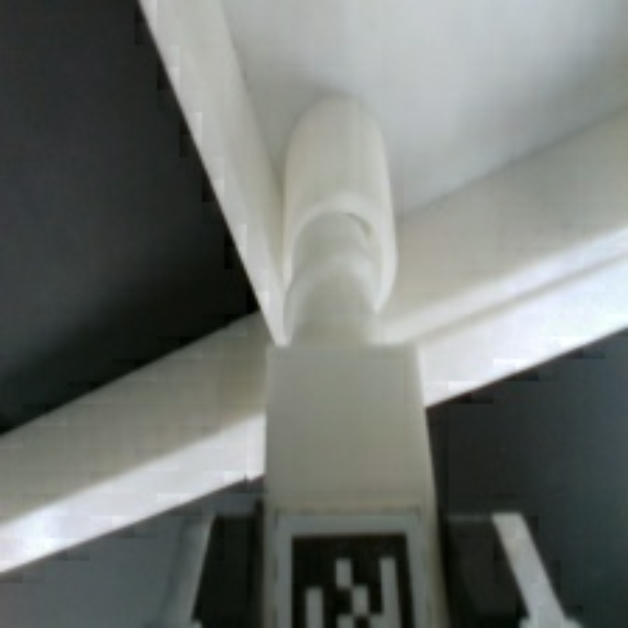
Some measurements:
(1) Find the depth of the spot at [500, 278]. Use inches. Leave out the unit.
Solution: 5.3
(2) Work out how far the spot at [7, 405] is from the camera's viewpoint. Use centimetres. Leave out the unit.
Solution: 20.4
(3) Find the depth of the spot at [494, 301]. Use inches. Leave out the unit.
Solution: 5.4
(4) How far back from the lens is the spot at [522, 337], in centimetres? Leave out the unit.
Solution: 14.3
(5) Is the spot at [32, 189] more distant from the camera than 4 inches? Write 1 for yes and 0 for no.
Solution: 1
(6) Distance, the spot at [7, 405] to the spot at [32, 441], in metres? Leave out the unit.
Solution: 0.016
